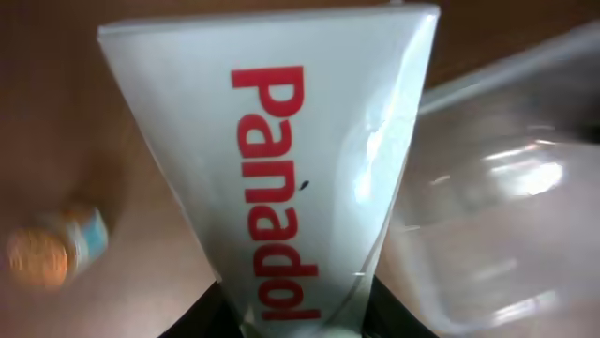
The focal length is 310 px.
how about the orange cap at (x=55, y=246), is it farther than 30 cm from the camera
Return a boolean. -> false
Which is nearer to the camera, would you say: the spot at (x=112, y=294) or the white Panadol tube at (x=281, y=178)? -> the white Panadol tube at (x=281, y=178)
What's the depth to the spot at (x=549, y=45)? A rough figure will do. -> around 23 cm
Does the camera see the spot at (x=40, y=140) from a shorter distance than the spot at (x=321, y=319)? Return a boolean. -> false
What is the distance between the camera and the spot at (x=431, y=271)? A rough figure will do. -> around 27 cm
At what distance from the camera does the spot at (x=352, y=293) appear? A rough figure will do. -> around 7 cm
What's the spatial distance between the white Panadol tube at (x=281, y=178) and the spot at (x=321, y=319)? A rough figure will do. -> around 3 cm
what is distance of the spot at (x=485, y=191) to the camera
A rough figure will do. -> around 26 cm
